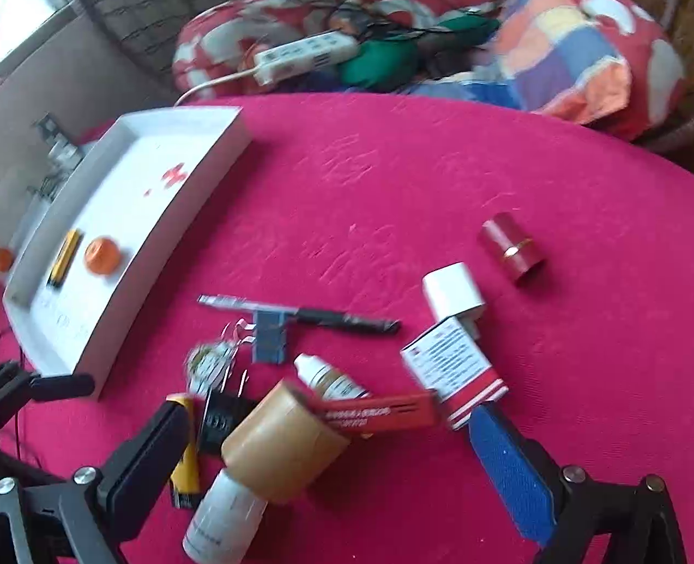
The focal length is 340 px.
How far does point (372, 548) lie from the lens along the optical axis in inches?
5.68

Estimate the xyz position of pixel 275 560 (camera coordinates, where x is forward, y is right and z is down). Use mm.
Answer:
(148, -41, 167)

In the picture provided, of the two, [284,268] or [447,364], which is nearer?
[447,364]

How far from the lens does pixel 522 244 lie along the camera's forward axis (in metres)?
0.179

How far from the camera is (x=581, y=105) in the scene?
0.750ft

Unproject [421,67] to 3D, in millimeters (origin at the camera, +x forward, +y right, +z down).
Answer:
(379, 102, -288)

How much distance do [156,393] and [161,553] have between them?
0.417ft

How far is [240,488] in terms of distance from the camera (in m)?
0.147

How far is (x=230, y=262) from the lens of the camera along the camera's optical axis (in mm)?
249

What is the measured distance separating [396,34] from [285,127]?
0.790 ft

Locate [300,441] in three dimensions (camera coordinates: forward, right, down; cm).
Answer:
(13.7, -2.0, 7.0)

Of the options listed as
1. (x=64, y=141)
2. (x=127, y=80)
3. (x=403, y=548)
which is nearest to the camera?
(x=403, y=548)

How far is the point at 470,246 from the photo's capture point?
215mm

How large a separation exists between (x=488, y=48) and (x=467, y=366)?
0.481 meters

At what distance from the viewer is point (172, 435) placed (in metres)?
0.088

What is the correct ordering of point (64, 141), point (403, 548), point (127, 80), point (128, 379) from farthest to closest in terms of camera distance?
point (127, 80), point (64, 141), point (128, 379), point (403, 548)

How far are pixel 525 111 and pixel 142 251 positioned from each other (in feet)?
1.260

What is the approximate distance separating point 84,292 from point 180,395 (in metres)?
0.188

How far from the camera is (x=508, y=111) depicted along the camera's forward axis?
0.874ft

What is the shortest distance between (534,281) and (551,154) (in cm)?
12.9

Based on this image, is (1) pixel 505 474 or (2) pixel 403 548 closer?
(1) pixel 505 474

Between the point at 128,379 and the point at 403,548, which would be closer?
the point at 403,548

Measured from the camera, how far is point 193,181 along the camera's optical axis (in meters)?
0.255
